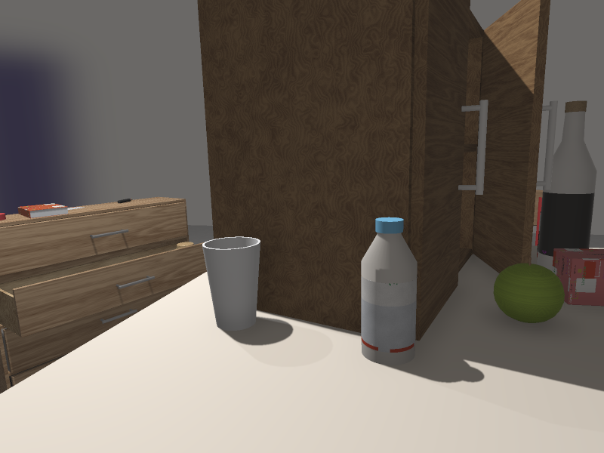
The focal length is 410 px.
The bottle at column 389, row 296 or the surface at column 537, row 201, which one's closer?
bottle at column 389, row 296

Which one is less deep in the scene, the surface at column 206, row 109 or the surface at column 552, row 310?
surface at column 552, row 310

between the surface at column 269, row 273 and the surface at column 537, row 209 which is further from camera
surface at column 537, row 209

For the cup at column 233, row 280 and the surface at column 408, row 29, which is farther from the camera?
cup at column 233, row 280

From this vantage point, how far off is the surface at column 309, row 35 (centimeters)? Roughly is fine.
49

